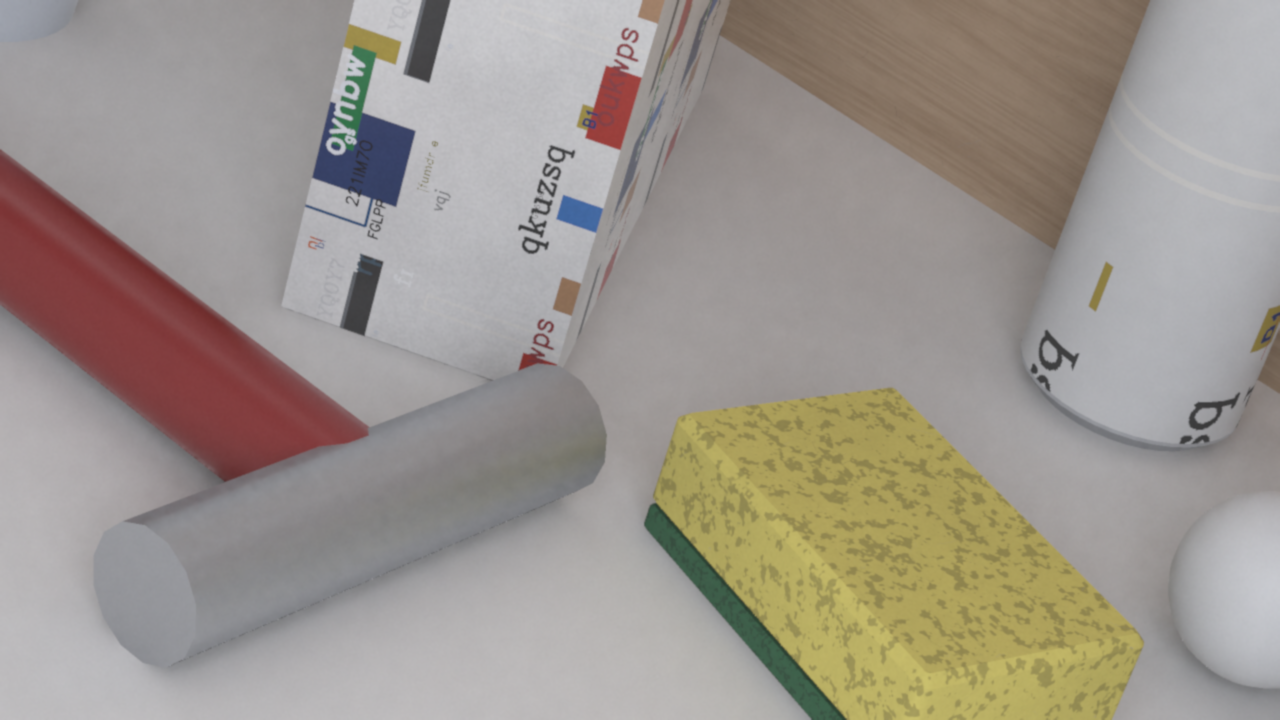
The nearer to the camera, of the hammer located at (x=272, y=441) and point (x=316, y=89), is the hammer located at (x=272, y=441).
The depth of point (x=1087, y=556) is 0.686 m.
Of point (x=231, y=96) and point (x=449, y=502), the one nearer the lens is point (x=449, y=502).
